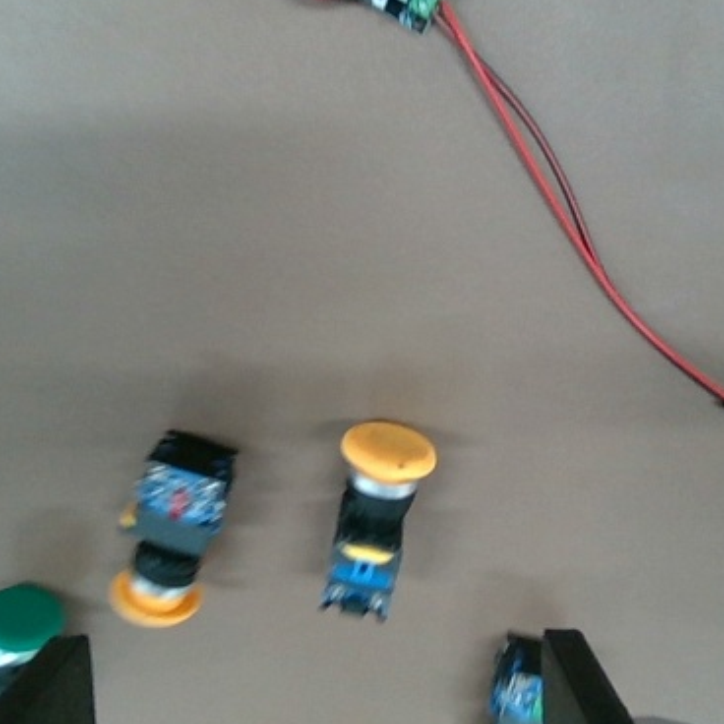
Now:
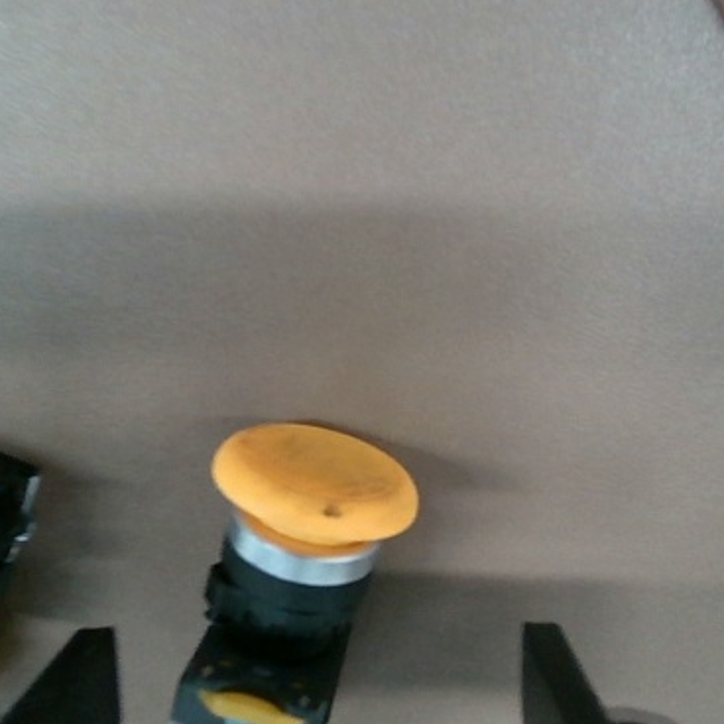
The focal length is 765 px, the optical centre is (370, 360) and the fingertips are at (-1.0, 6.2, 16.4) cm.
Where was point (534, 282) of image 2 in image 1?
[483, 349]
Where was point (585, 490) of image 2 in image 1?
[512, 444]
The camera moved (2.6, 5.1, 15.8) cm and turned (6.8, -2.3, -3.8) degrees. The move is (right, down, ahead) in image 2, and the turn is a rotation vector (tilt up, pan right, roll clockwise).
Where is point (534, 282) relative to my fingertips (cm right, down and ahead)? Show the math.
Same point in image 1: (483, 349)
Lens distortion: small
With the camera's turn undone = (483, 349) rotated by (-6.8, 2.3, 3.8) degrees = (513, 449)
Disparity in y = 449 - 282 = 167 px
Pixels from centre = 449 - 360 = 89 px
Depth = (focal length · move down - pixels from centre · move ahead) / disparity = (765 · 5.1 - 89 · 15.8) / 167 = (3901.5 - 1406.2) / 167 = 2495.3 / 167 = 14.9 cm
Right of the camera = (x - centre x) · depth / focal length = (534 - 370) · 14.9 / 765 = 3.2 cm
Down from the camera = (y - centre y) · depth / focal length = (282 - 360) · 14.9 / 765 = -1.5 cm
From the fingertips = (right, down, depth) - fingertips = (3.2, -1.5, 14.9) - (-1.0, 6.2, 16.4) = (4.2, -7.7, -1.5) cm
Between the fingers? no
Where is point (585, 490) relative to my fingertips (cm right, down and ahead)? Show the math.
Same point in image 1: (512, 444)
Lens distortion: small
With the camera's turn undone = (512, 444) rotated by (-6.8, 2.3, 3.8) degrees = (538, 549)
Disparity in y = 549 - 490 = 59 px
Pixels from centre = 549 - 360 = 189 px
Depth = (focal length · move down - pixels from centre · move ahead) / disparity = (765 · 5.1 - 189 · 15.8) / 59 = (3901.5 - 2986.2) / 59 = 915.3 / 59 = 15.5 cm
Right of the camera = (x - centre x) · depth / focal length = (585 - 370) · 15.5 / 765 = 4.4 cm
Down from the camera = (y - centre y) · depth / focal length = (490 - 360) · 15.5 / 765 = 2.6 cm
From the fingertips = (right, down, depth) - fingertips = (4.4, 2.6, 15.5) - (-1.0, 6.2, 16.4) = (5.4, -3.6, -0.9) cm
Between the fingers? no
